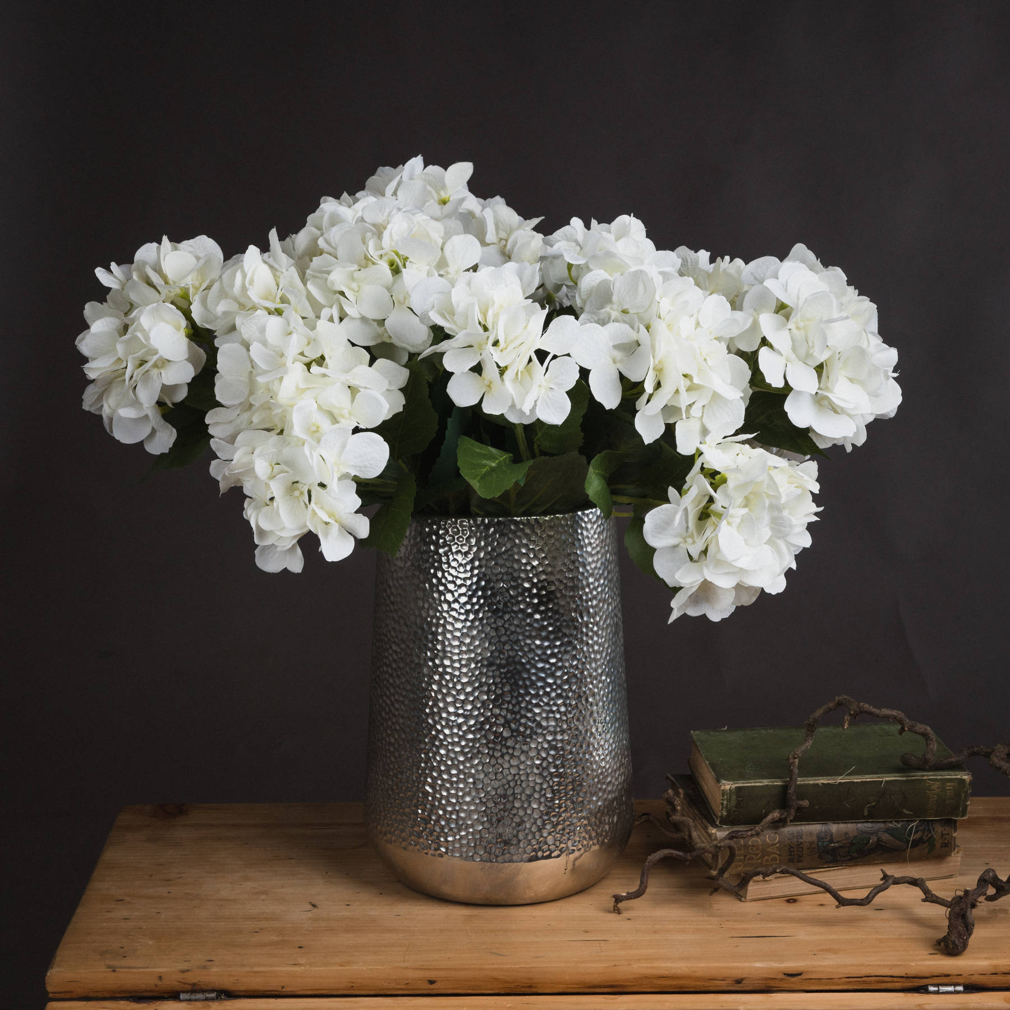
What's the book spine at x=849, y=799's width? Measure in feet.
0.1
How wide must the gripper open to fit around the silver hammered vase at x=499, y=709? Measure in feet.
0.7
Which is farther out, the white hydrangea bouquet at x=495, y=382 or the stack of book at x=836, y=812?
stack of book
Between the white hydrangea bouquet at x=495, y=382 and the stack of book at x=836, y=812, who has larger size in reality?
white hydrangea bouquet
